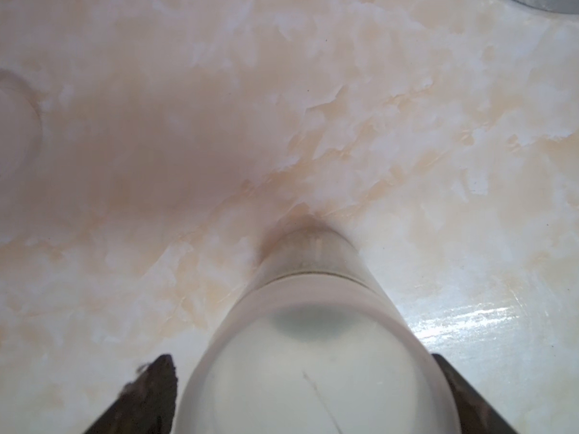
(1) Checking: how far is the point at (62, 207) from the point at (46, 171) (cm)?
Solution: ~2.3cm.
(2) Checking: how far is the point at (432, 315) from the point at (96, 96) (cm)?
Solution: ~24.1cm.
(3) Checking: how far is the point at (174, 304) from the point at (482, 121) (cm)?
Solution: ~21.6cm.
